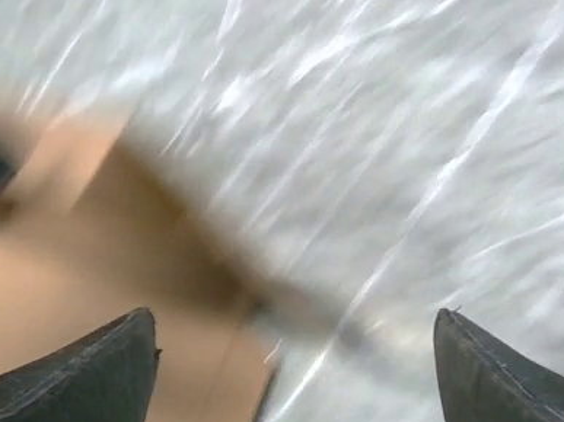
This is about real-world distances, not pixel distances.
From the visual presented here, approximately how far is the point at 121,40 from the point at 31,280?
176mm

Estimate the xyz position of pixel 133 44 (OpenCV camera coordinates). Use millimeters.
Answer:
(-102, -114, 409)

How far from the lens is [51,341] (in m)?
0.339

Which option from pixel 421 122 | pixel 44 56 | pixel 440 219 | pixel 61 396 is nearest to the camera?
pixel 61 396

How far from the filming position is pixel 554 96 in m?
0.281

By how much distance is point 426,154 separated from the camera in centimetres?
29.5

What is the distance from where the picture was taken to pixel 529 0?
12.09 inches

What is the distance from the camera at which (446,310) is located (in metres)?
0.247

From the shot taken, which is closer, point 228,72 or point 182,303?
point 182,303

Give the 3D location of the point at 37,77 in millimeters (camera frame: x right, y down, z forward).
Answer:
(-178, -96, 434)

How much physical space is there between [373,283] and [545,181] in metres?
0.095

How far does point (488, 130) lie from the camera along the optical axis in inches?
11.32

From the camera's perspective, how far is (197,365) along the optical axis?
297 millimetres

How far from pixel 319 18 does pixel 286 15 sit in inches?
0.93

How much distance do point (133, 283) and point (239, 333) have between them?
0.251 ft

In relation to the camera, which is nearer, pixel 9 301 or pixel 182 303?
pixel 182 303

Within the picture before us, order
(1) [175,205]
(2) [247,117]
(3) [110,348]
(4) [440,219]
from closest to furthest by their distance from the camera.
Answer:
(3) [110,348]
(1) [175,205]
(4) [440,219]
(2) [247,117]

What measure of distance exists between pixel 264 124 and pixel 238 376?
0.476 ft

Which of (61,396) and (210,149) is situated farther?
(210,149)

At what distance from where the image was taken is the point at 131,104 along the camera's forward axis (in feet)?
1.270

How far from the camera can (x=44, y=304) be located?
35.1cm

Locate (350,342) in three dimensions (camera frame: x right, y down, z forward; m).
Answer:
(0.033, 0.064, 0.272)
